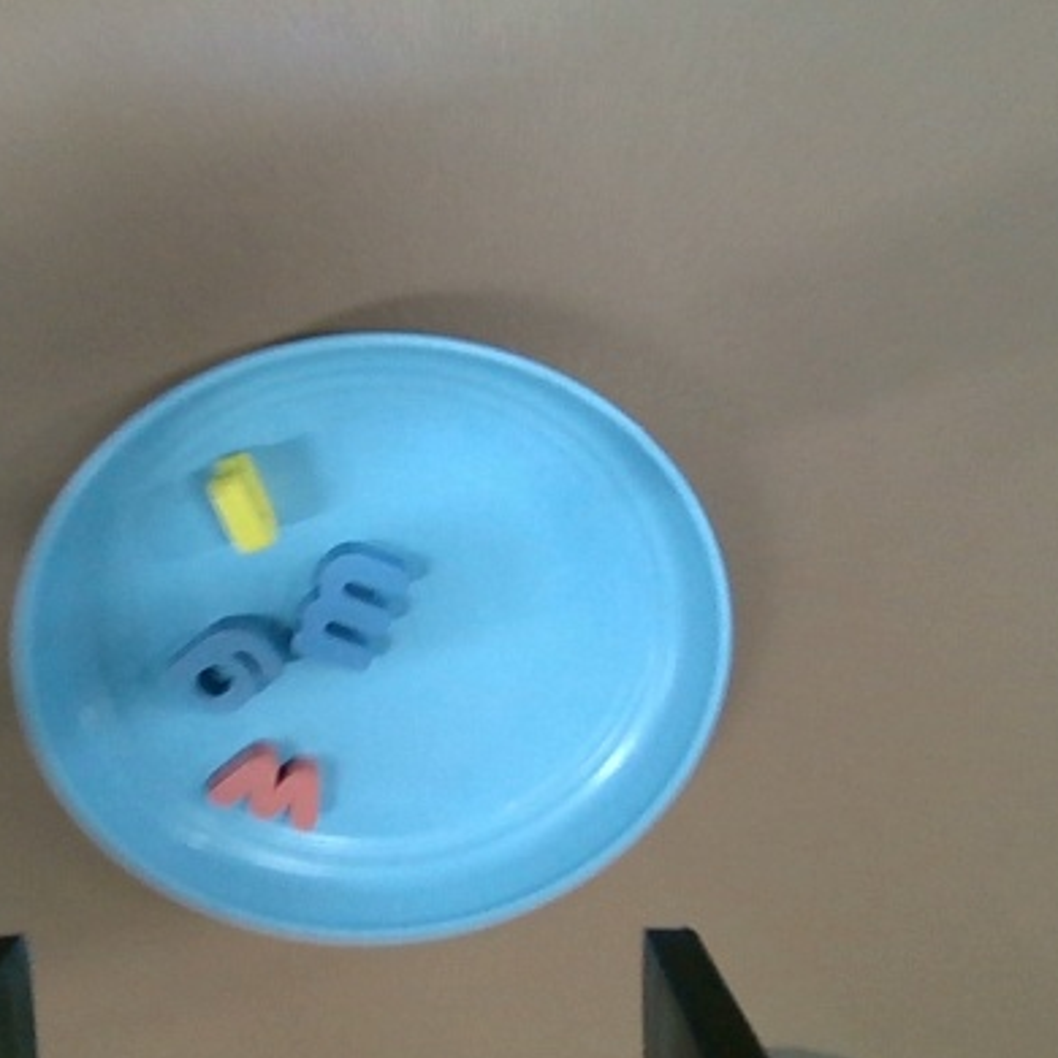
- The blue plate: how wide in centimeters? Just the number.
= 19.6
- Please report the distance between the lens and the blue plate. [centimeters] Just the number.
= 33.0
